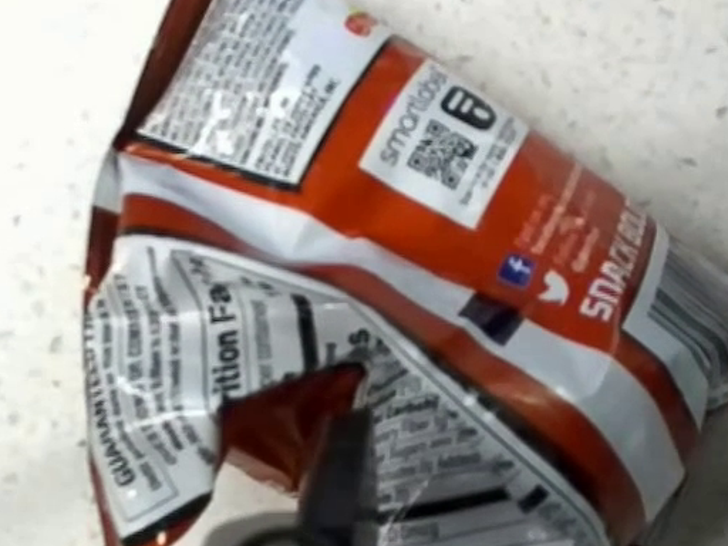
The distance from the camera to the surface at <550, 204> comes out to 0.182 m.
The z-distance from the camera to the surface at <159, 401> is 0.173 m.
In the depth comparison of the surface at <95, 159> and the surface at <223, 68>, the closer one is the surface at <223, 68>.
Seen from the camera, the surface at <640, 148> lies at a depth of 0.214 m.
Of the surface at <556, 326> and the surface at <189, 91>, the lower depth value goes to the surface at <556, 326>.
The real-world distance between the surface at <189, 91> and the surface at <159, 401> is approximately 0.060 m.
